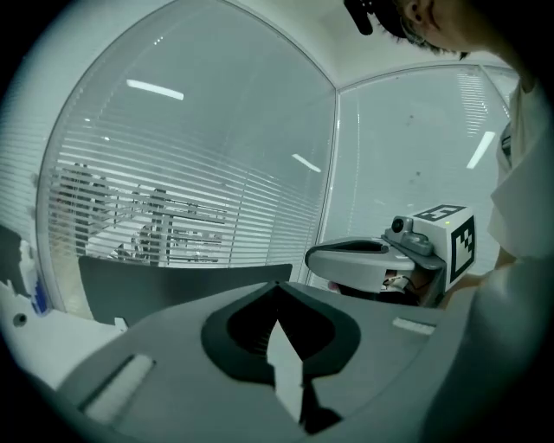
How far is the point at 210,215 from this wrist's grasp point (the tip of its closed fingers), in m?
0.352

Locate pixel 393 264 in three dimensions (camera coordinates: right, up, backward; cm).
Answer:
(9.5, -3.6, -8.2)

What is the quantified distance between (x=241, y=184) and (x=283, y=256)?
15.22 inches

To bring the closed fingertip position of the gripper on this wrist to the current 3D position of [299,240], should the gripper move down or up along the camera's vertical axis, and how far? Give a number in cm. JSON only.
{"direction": "down", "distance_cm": 6.1}

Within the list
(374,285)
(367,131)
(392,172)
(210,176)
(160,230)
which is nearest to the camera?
(374,285)

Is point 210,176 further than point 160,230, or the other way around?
point 210,176

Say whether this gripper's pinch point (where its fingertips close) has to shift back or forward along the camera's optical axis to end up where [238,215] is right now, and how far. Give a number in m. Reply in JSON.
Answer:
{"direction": "forward", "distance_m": 0.335}

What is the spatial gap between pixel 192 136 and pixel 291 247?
60.6 centimetres

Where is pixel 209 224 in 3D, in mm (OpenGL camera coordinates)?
(-211, -15, -382)

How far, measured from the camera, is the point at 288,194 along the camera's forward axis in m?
0.582

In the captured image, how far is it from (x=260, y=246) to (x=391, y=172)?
71.3 centimetres

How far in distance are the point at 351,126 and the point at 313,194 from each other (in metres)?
0.533

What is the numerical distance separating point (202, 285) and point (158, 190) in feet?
0.988

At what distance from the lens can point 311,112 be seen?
59.4cm

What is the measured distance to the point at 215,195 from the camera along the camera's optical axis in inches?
15.10

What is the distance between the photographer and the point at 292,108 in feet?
1.676

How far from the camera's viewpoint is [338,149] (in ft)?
2.406

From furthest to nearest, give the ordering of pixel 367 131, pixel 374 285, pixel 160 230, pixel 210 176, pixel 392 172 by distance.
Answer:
pixel 367 131 → pixel 392 172 → pixel 210 176 → pixel 160 230 → pixel 374 285

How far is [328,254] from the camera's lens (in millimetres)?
113

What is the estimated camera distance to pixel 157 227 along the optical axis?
11.17 inches

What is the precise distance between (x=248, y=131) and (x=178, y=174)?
280 mm

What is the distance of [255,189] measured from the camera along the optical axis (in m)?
0.473

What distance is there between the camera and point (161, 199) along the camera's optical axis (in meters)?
0.284

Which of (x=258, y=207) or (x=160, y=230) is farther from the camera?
(x=258, y=207)

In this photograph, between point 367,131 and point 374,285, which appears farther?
point 367,131

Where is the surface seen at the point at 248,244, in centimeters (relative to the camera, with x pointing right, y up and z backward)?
(-10.9, -9.5, -48.6)

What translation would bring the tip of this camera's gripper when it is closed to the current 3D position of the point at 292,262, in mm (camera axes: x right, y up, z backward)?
(73, -174, -557)
